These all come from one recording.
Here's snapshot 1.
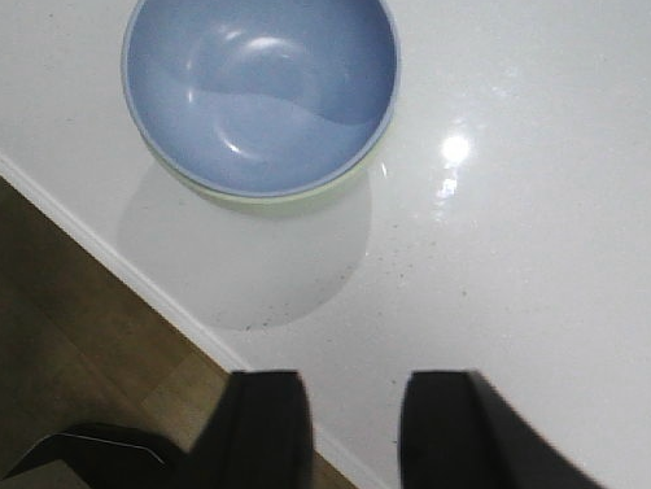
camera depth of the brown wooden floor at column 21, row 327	43.6 inches
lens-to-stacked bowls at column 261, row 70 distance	14.4 inches
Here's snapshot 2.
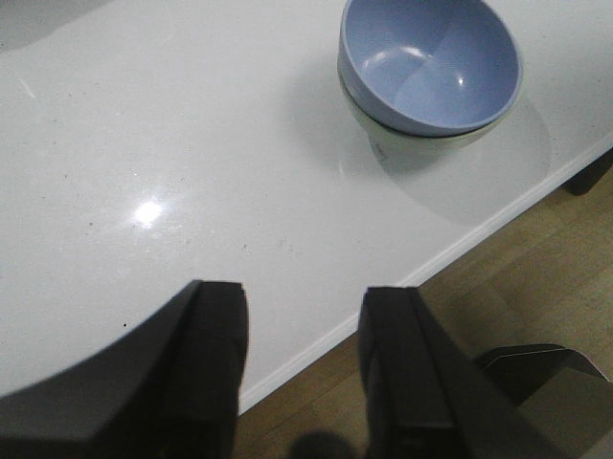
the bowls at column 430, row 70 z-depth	15.1 inches
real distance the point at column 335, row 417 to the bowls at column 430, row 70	31.7 inches
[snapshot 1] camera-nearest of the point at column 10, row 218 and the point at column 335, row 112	the point at column 335, row 112
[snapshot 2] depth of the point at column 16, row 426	2.5 inches
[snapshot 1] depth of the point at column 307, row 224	14.1 inches
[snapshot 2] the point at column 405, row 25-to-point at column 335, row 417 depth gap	23.6 inches
